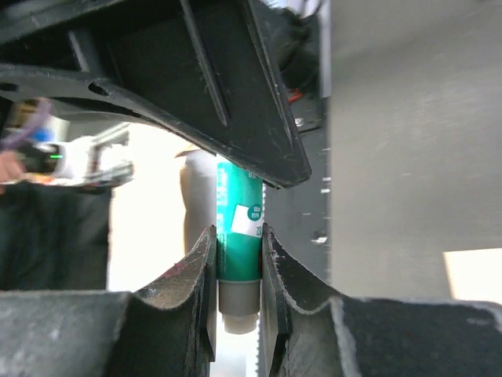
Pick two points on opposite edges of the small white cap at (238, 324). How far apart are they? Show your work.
Physical size ≈ 1.3 cm
Edge pixels: (224, 325), (256, 324)
Apparent size = √((256 − 224)² + (325 − 324)²) = 32 px
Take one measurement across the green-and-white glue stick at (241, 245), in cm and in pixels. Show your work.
Physical size ≈ 1.7 cm
Edge pixels: (218, 245), (260, 245)
Apparent size = 260 − 218 = 42 px
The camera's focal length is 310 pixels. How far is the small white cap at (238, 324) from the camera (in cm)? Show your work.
Distance from the camera = focal length × physical size ÷ apparent size = 310 × 1.3 ÷ 32 = 12.6 cm
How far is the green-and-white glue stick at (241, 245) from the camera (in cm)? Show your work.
Distance from the camera = focal length × physical size ÷ apparent size = 310 × 1.7 ÷ 42 = 12.5 cm
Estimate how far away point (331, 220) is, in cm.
42.6
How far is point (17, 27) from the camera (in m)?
0.101
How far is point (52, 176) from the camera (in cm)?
93.2
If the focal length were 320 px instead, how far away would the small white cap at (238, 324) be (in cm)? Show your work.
Distance from the camera = focal length × physical size ÷ apparent size = 320 × 1.3 ÷ 32 = 13.0 cm
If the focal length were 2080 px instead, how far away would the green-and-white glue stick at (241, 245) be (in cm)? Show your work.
Distance from the camera = focal length × physical size ÷ apparent size = 2080 × 1.7 ÷ 42 = 84.2 cm
